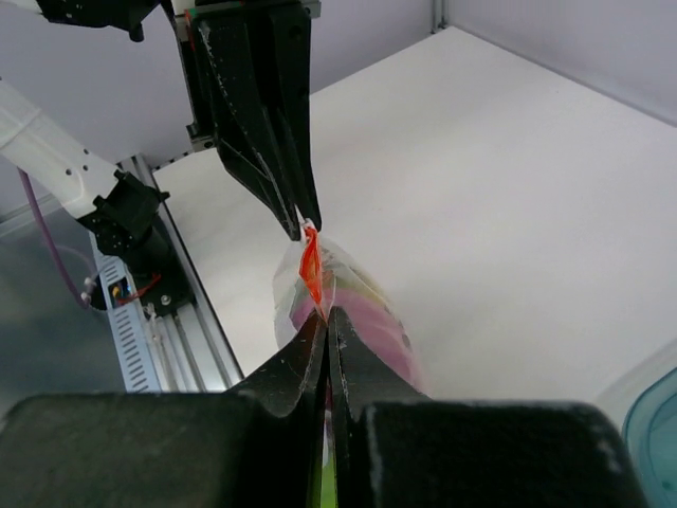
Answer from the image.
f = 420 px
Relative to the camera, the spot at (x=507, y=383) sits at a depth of 42.8 centimetres.
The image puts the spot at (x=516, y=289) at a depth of 49.0 centimetres.
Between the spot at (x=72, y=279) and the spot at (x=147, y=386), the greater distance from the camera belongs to the spot at (x=72, y=279).
